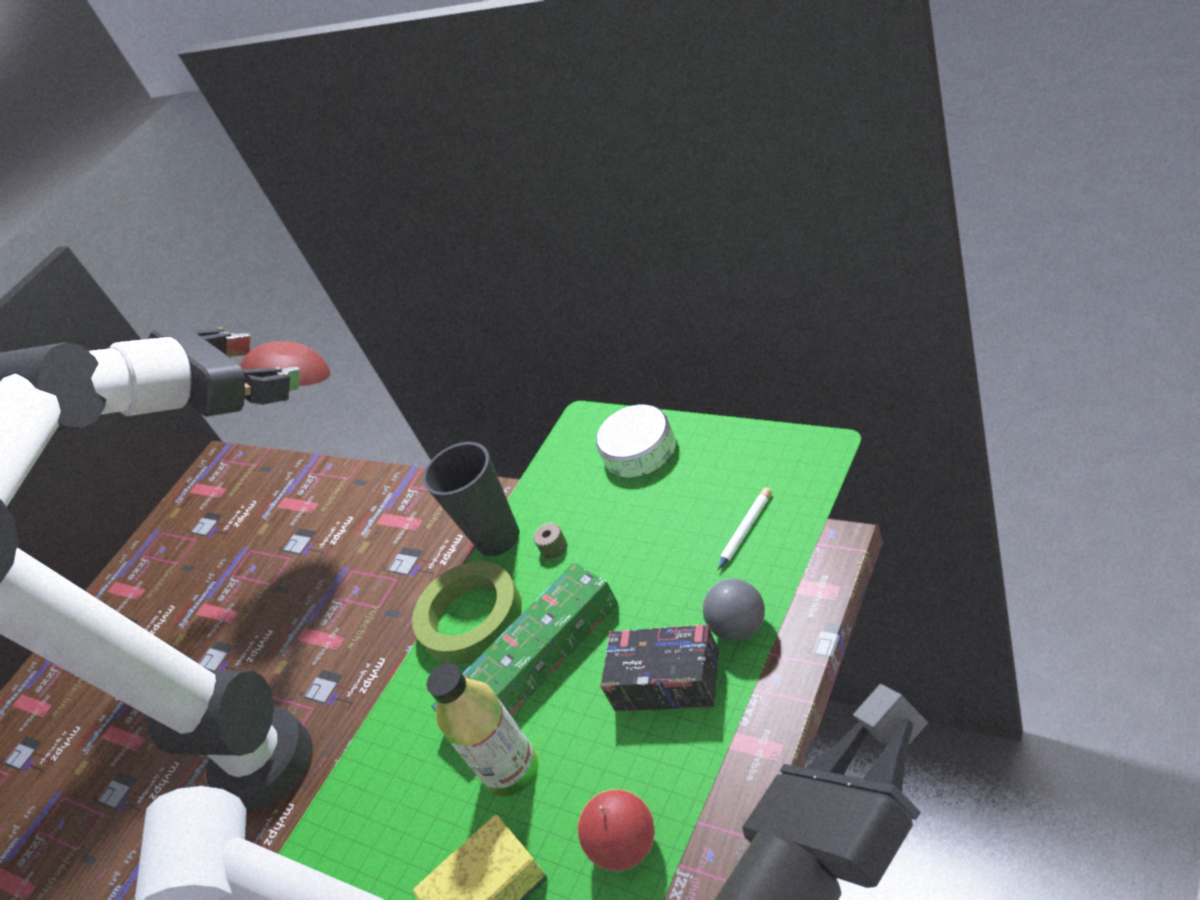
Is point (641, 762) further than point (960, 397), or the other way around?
point (960, 397)

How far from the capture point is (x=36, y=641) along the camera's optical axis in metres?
0.828

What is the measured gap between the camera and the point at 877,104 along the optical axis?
1070 mm

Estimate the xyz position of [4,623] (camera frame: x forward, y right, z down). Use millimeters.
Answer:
(804, -439, 128)

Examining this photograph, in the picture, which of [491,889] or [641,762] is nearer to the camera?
[491,889]

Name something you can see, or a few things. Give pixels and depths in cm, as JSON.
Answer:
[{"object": "ball", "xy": [733, 609], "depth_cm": 95.9}, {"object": "bowl", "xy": [289, 359], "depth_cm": 111.8}]

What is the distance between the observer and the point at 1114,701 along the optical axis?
182.4 cm

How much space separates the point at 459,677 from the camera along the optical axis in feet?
2.888

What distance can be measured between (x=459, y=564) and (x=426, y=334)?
58.7cm

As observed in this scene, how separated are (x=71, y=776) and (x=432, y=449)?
889 mm

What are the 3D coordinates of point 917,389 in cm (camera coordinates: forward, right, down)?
(133.0, 38.8, -7.4)

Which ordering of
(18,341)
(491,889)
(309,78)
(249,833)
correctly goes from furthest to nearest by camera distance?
1. (309,78)
2. (18,341)
3. (249,833)
4. (491,889)

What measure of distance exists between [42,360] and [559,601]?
1.657 ft

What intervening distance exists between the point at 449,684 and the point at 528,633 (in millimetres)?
167

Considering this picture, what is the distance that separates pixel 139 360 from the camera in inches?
39.58

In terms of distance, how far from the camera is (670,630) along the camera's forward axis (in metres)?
0.977

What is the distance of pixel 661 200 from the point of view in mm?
1278

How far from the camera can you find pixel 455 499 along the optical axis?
3.613ft
